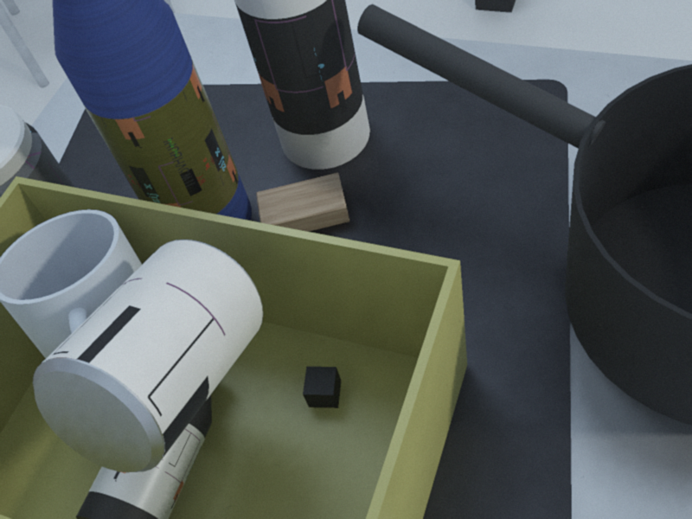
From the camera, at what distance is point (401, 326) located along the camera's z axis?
1.618 ft

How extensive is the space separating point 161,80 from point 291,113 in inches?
5.41

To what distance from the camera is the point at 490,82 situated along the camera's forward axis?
0.488 m

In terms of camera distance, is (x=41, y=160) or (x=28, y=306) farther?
(x=41, y=160)

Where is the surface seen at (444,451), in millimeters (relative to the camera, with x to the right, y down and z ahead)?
(61, 119, 485)

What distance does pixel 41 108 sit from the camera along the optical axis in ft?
6.593

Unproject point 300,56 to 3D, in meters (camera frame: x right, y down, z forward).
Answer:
(-0.032, -0.142, 0.544)

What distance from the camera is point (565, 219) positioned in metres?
0.572

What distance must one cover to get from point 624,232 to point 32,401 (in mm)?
436

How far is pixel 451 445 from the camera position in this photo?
48.6 cm

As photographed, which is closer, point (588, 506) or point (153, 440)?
point (153, 440)

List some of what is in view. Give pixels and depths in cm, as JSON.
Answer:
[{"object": "block", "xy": [304, 204], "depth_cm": 59.5}, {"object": "cube", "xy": [322, 387], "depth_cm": 49.8}]

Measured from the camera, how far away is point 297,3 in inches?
20.09

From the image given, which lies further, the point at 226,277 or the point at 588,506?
the point at 588,506

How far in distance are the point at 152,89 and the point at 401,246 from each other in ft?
0.700

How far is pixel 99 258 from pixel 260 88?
0.859 feet

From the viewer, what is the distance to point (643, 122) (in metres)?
0.508

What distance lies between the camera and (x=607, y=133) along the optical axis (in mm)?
491
